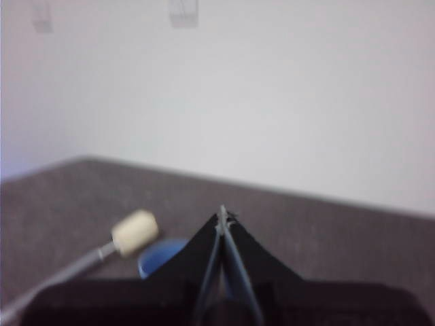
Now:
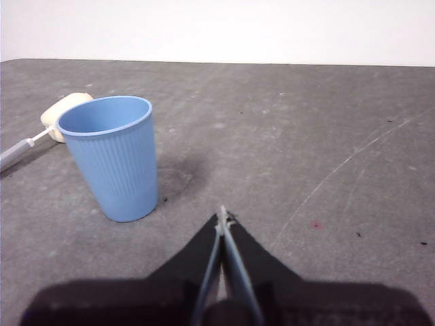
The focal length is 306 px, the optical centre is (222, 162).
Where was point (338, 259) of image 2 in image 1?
out of view
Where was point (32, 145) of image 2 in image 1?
[102, 260]
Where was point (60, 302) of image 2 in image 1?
on the gripper
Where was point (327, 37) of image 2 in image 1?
[355, 185]
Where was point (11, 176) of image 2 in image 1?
hidden
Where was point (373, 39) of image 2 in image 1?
[397, 193]
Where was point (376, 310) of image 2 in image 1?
on the gripper
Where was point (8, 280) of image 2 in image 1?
out of view
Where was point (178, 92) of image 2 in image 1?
hidden
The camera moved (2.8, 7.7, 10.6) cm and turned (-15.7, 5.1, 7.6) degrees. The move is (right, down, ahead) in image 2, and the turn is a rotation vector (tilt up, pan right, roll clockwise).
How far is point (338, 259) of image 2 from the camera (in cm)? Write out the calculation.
Same point in image 1: out of view, so can't triangulate
Estimated depth ≈ 25.6 cm
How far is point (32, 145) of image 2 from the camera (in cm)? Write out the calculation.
Same point in image 1: (102, 260)
Lens distortion: small
Corrected for the turn = (102, 260) rotated by (15.7, -5.1, -7.6) degrees = (86, 191)
Parallax in x = 86 − 32 = 54 px
Pixels from centre = 86 − 222 = -136 px
Depth = (focal length × move right − pixels from centre × move ahead) / parallax = (306 × 2.8 − (-136) × 10.6) / 54 = (856.8 − (-1441.6)) / 54 = 2298.4 / 54 = 42.6 cm
